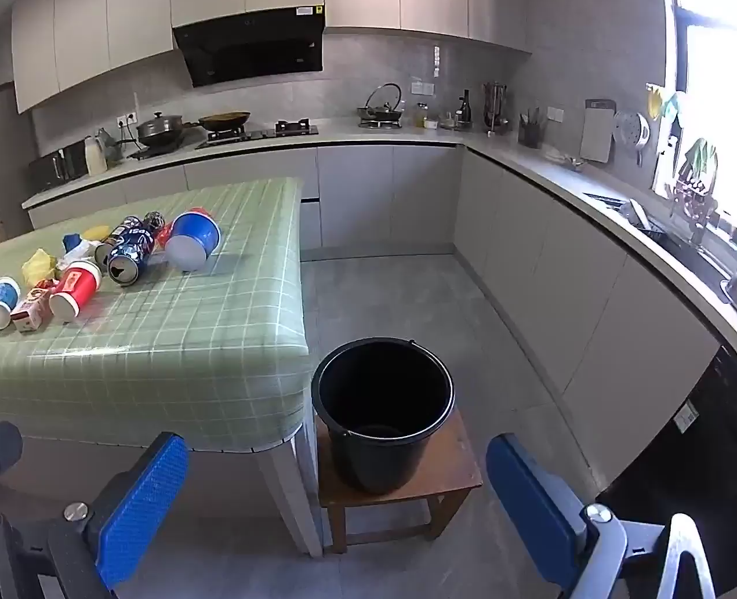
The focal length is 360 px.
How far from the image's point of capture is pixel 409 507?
0.983 metres

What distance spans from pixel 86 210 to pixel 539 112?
2.894m

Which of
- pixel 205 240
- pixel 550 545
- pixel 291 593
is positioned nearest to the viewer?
pixel 550 545

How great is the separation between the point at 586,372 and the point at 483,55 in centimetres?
224.0

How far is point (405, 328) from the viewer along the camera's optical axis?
5.697ft

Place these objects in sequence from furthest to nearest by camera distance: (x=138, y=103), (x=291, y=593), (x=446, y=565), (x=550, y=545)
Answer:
(x=138, y=103)
(x=446, y=565)
(x=291, y=593)
(x=550, y=545)

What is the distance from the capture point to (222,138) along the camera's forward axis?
6.174 ft

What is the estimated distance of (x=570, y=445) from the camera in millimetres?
1163

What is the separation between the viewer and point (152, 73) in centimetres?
174.4

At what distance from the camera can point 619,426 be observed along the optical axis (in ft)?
3.033

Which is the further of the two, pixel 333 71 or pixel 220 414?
pixel 333 71

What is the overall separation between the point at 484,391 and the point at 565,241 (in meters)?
0.693

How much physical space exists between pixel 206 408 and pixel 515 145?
2230mm

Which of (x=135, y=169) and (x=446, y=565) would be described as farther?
(x=135, y=169)

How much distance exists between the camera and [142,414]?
1.168ft

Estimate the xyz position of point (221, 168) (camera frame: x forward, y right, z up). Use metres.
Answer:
(1.779, -0.803, 0.752)

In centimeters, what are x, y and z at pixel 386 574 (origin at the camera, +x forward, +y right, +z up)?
(80.5, 7.2, -79.0)

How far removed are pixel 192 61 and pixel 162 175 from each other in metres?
0.801

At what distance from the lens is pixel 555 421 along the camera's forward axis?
1265mm

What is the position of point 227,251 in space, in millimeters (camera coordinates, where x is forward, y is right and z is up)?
(535, -223, 80)

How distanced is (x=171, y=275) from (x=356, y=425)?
0.500 metres

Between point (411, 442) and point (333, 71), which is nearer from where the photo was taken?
point (411, 442)

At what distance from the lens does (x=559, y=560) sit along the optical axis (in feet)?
0.197
